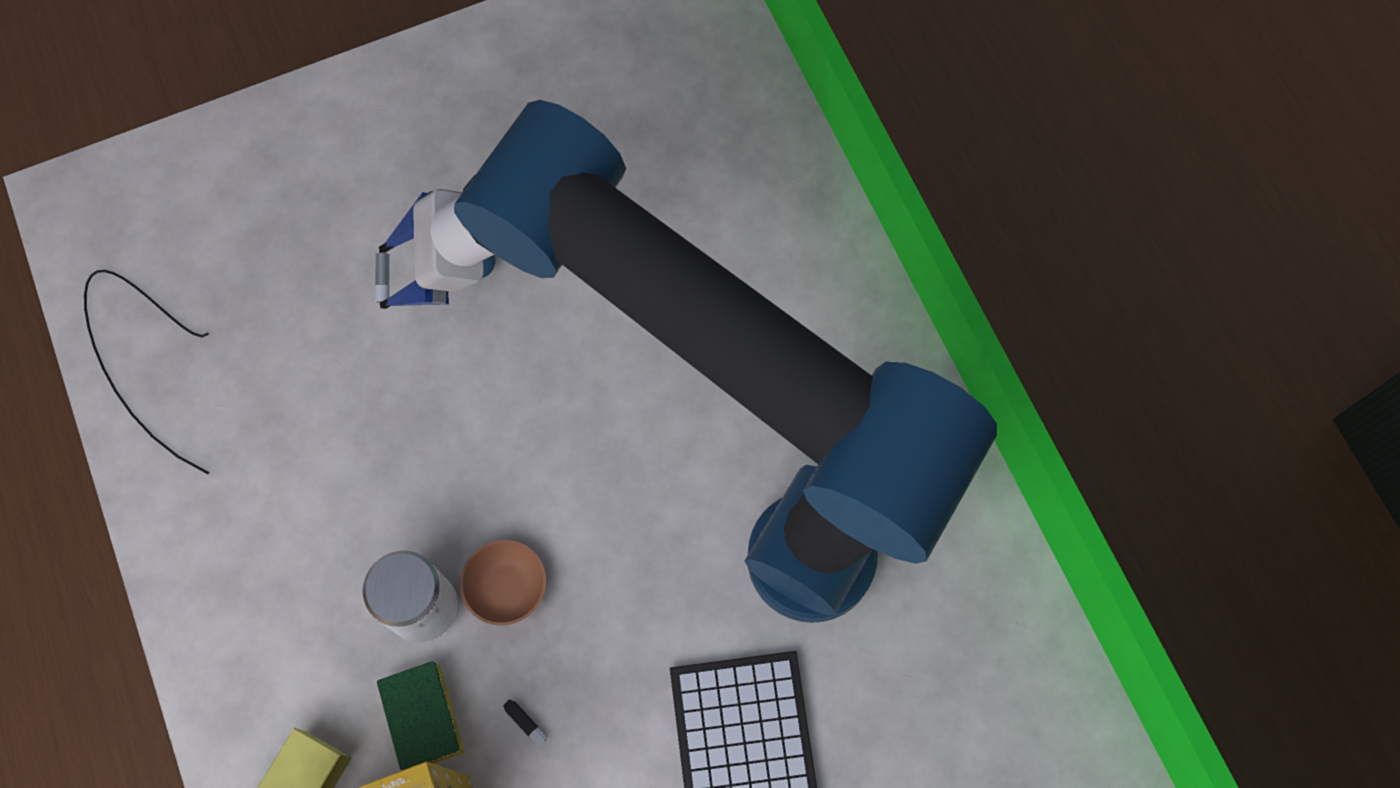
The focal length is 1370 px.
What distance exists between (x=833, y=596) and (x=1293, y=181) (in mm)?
1474

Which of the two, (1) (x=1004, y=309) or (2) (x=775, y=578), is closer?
(2) (x=775, y=578)

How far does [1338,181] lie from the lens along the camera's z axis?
2335 millimetres

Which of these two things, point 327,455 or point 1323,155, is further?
point 1323,155

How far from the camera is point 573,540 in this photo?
1.439 m

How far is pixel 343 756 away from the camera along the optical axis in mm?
1339

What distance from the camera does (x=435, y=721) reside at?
1346 millimetres

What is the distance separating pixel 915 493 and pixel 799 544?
0.312 metres

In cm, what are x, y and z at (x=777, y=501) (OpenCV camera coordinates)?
(8.0, 11.1, 141.8)

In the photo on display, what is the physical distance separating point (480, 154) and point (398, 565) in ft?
1.698

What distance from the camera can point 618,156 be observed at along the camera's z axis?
1138 mm

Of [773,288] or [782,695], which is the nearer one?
[782,695]

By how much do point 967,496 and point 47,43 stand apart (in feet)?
6.237

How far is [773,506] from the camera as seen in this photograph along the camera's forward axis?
141.4 centimetres

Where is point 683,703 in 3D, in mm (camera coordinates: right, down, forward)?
(-16, 309, 1368)

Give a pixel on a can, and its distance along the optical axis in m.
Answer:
(410, 596), 1.311 m

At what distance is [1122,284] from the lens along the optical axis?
227.7 cm

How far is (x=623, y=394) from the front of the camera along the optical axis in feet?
4.890
